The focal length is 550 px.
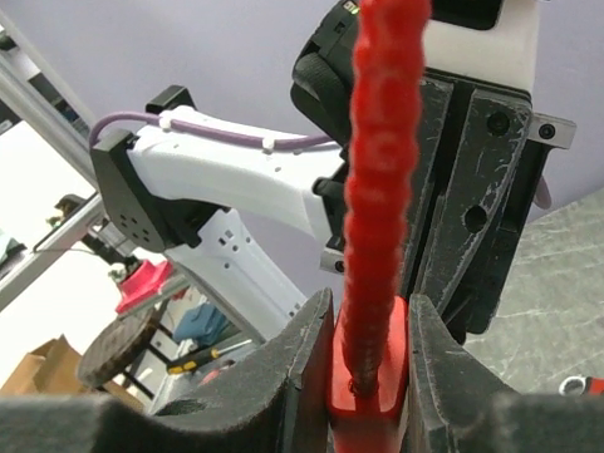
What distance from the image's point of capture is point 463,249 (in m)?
0.181

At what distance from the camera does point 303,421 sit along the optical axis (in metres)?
0.073

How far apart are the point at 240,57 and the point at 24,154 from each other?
2.718 meters

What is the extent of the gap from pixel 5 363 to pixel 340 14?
10.095ft

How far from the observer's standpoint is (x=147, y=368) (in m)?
2.824

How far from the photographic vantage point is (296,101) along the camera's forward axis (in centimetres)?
31.7

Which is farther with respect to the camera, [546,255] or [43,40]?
[43,40]

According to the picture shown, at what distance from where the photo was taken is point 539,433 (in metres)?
0.030

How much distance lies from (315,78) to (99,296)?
3.246 meters

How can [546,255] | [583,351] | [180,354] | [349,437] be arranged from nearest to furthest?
[349,437] → [583,351] → [546,255] → [180,354]

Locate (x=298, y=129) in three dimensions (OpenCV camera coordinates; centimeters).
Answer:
(-0.3, -14.0, 80.6)

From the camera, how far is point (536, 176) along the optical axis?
20.5cm

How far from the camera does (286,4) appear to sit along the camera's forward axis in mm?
720

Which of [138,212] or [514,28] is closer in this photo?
[514,28]

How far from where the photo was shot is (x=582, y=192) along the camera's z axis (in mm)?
767

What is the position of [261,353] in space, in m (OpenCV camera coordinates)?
(-0.007, 0.023, 0.100)

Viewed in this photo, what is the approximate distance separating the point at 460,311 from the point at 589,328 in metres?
0.450

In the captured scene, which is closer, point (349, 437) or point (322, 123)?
point (349, 437)

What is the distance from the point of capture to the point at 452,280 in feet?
0.589

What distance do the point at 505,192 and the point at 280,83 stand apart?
632mm

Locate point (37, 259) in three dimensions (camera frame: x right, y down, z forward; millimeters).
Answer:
(-444, 56, 1012)

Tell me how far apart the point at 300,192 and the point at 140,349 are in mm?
1642

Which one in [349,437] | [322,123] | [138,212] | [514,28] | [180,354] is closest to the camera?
[349,437]
